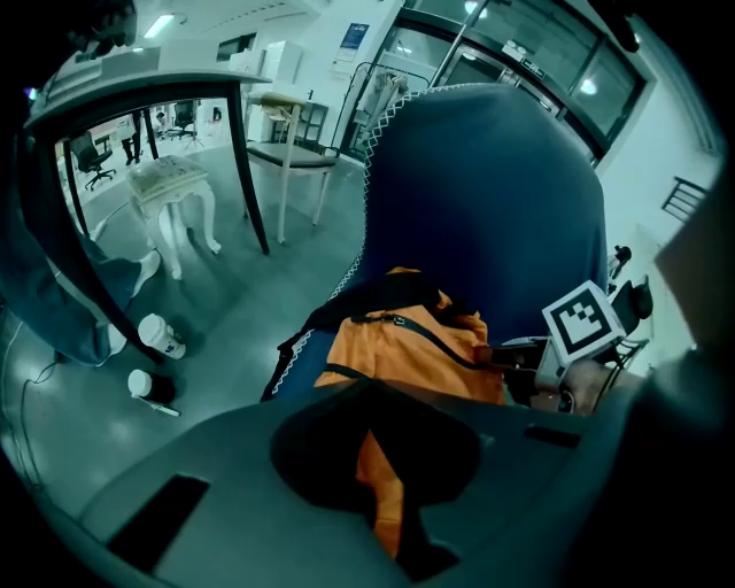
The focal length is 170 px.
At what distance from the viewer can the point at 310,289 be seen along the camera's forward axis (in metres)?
0.79

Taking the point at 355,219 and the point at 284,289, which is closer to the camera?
the point at 284,289

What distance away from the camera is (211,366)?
0.45m

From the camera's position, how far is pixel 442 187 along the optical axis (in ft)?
0.58

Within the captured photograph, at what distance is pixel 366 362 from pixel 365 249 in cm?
17.8

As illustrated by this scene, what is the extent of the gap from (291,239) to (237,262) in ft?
1.08

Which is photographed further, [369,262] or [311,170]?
[311,170]

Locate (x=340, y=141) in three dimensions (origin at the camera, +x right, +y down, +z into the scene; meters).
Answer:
(-0.420, -2.469, 2.257)

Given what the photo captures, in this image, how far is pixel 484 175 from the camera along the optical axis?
16.0cm

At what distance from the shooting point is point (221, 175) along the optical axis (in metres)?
1.10

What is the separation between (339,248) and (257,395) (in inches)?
33.80

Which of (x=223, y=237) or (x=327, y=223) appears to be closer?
(x=223, y=237)

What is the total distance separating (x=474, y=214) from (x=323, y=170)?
2.889 ft

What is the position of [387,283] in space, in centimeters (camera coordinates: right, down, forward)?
(2.8, -1.5, 22.8)

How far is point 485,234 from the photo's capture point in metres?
0.20

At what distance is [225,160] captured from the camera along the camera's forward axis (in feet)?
4.27

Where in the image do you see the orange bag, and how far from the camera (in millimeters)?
[402,345], 187 millimeters

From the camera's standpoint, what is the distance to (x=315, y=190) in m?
1.41

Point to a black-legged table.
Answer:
(149, 92)
